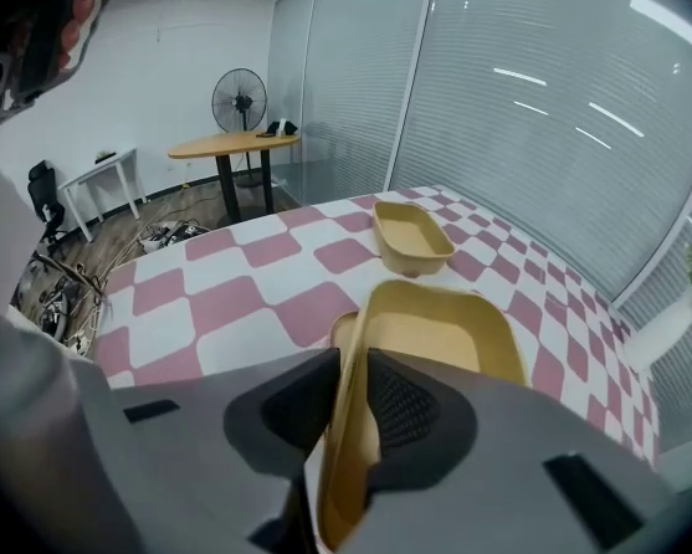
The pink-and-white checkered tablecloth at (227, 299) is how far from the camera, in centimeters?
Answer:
20.9 cm.
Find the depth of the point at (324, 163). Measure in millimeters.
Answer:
1260 mm.
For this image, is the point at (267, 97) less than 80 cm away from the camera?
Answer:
No.
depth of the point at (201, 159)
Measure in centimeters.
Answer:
189.0 cm.
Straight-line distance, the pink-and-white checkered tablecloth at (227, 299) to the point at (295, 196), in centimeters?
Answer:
202.9 cm.
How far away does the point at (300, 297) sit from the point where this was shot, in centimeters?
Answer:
22.5 cm.
